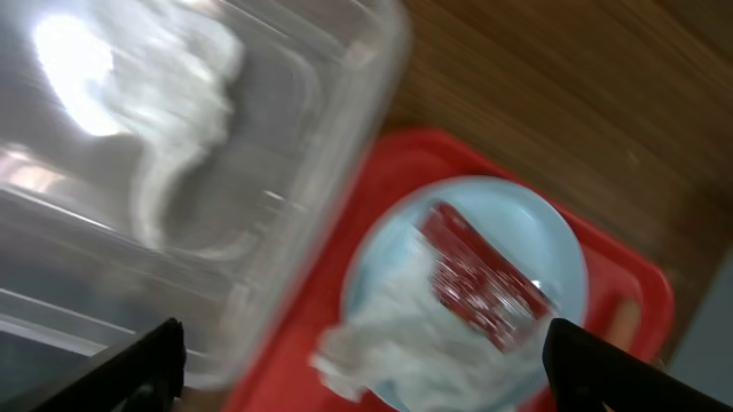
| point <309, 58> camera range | 0.238m |
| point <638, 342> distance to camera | 0.318m |
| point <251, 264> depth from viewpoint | 0.252m |
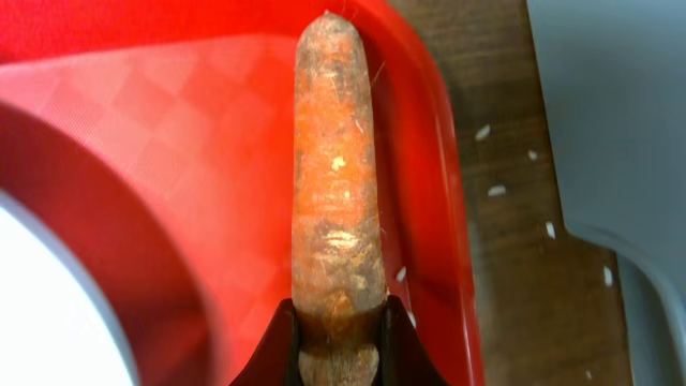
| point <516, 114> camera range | 0.112m |
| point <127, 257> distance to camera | 0.094m |
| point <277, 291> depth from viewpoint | 0.103m |
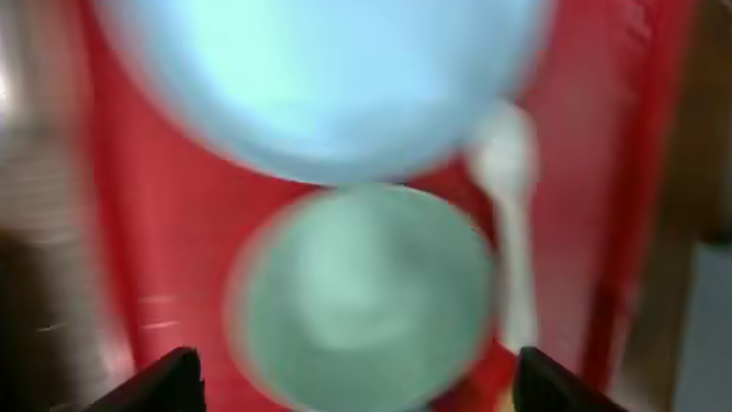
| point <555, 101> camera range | 0.250m |
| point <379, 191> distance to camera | 0.224m |
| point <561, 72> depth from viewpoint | 0.247m |
